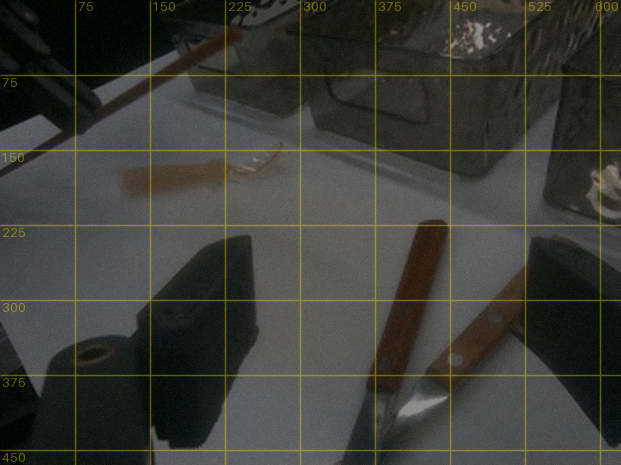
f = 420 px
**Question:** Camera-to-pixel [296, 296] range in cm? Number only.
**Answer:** 22.3

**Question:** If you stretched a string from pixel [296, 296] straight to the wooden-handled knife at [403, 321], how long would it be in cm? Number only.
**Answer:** 6.3

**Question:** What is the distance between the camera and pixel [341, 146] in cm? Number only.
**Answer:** 31.4

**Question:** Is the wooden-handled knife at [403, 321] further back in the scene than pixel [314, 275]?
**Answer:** no

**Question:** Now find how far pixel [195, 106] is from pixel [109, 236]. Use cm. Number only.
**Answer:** 17.9

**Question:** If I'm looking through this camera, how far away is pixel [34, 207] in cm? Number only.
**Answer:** 35.4

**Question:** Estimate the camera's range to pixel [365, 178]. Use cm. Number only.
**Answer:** 28.1

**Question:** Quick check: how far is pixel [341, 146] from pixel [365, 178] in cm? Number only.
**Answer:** 4.5

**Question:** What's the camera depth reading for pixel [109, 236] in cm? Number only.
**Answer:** 30.2

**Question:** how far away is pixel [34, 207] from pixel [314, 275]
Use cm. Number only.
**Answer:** 25.6

